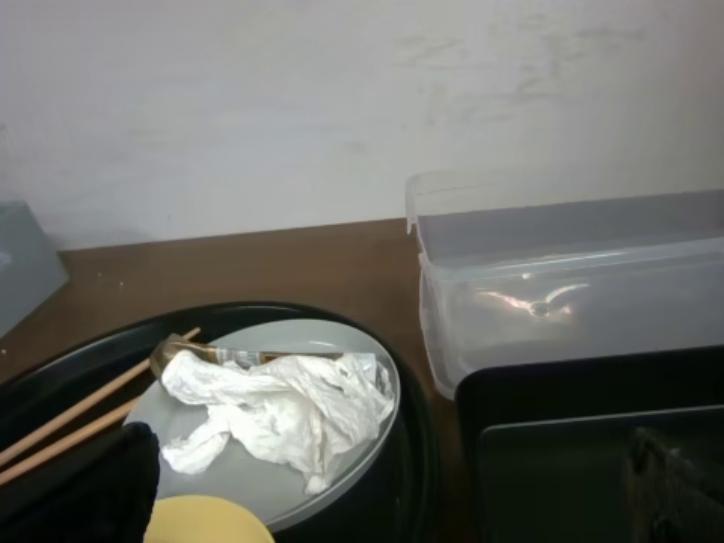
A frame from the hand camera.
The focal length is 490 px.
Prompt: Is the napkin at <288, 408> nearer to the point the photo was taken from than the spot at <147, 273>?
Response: Yes.

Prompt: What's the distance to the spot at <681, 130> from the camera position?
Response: Around 21.1 inches.

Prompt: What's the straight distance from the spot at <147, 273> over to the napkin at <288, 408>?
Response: Around 14.1 inches.

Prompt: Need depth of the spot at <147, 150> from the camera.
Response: Around 24.4 inches.

